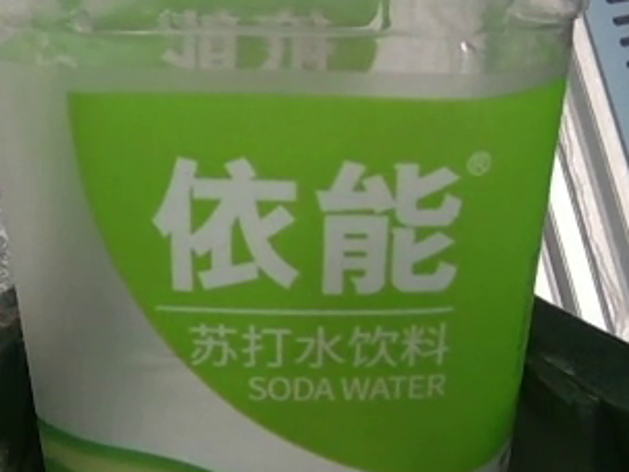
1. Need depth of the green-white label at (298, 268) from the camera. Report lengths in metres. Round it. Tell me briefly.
Estimated at 0.07 m.
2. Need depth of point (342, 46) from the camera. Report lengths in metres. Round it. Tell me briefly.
Estimated at 0.06 m.
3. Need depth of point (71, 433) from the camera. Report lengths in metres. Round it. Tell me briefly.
Estimated at 0.08 m.
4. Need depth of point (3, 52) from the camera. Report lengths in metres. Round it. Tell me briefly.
Estimated at 0.07 m.
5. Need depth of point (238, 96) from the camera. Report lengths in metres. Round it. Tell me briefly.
Estimated at 0.06 m.
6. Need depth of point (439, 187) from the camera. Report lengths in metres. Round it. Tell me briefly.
Estimated at 0.07 m.
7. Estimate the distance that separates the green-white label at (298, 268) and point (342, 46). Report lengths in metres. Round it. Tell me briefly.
About 0.02 m apart.
